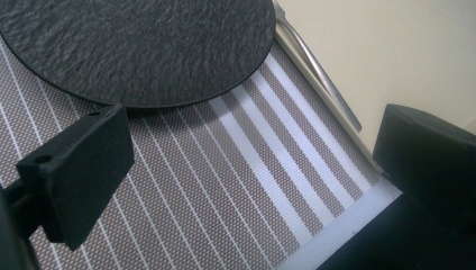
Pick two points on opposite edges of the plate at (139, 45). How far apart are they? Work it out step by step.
Real span ≈ 17.2 cm
Opposite edges: (15, 54), (266, 54)
Span in pixels = 266 - 15 = 251 px
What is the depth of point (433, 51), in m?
0.274
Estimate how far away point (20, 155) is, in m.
0.150
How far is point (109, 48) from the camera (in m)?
0.178
